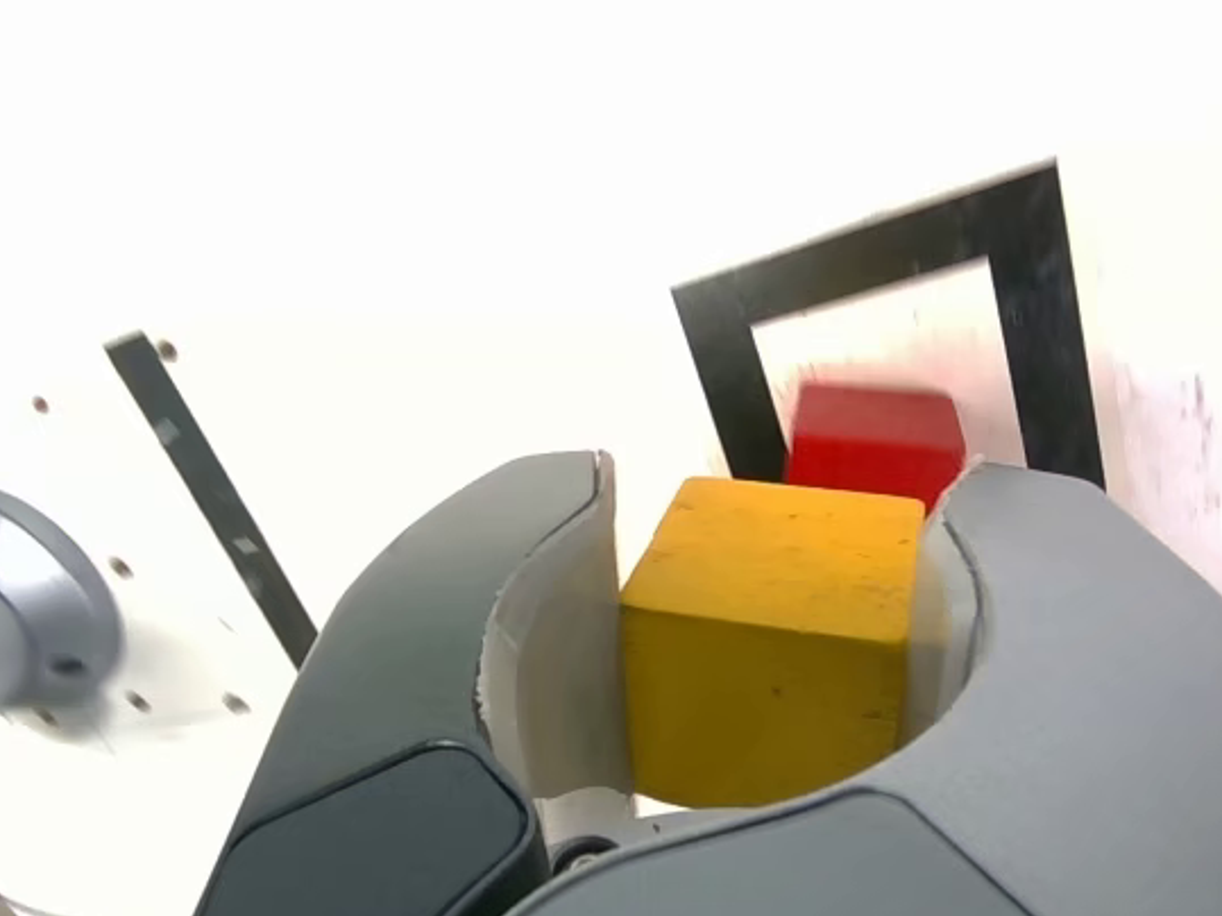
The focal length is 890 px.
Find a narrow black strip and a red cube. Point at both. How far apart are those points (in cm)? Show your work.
Narrow black strip: at (143, 375), depth: about 29.8 cm
Red cube: at (860, 436), depth: about 20.8 cm
Difference in the image plane: about 22.0 cm
Depth difference = 29.8 - 20.8 = 9.0 cm
Straight-line distance = sqrt(difference in the image plane^2 + depth difference^2) = sqrt(22.0^2 + 9.0^2) = 23.8 cm
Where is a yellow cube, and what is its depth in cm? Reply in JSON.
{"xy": [758, 719], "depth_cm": 11.6}
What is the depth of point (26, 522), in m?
0.334
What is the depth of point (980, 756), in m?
0.064
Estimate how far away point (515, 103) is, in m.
0.229
